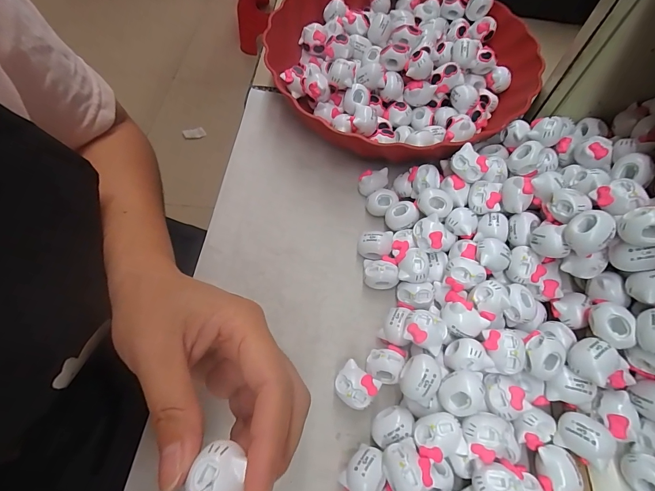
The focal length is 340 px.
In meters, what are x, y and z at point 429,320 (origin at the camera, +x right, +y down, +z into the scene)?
(0.061, 0.045, 0.204)

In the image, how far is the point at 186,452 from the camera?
0.128 m

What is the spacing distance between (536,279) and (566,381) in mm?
60

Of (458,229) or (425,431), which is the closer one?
(425,431)

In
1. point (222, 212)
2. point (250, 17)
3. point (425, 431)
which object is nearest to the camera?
point (425, 431)

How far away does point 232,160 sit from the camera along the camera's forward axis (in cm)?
30.1

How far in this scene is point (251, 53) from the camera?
1565mm

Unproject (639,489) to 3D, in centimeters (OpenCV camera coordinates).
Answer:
(16.1, 12.6, 17.5)

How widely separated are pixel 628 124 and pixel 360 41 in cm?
22.6

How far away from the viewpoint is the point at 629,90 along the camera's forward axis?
9.19 inches

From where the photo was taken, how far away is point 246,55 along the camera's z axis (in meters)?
1.597

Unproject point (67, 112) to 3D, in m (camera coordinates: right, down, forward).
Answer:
(-0.175, -0.090, 0.233)

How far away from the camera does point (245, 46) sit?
157.7 centimetres

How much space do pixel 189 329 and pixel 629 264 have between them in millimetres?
235

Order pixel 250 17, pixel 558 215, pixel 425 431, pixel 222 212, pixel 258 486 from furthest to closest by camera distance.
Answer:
pixel 250 17, pixel 222 212, pixel 558 215, pixel 425 431, pixel 258 486

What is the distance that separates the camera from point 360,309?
0.802 ft

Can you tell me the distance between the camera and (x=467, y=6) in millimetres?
331

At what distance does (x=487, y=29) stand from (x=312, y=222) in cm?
25.9

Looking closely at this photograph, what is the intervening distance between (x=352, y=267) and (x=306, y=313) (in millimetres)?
49

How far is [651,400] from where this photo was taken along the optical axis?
7.07 inches

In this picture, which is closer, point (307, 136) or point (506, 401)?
point (506, 401)

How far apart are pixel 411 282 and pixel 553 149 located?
0.149 m

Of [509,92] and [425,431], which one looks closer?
[425,431]
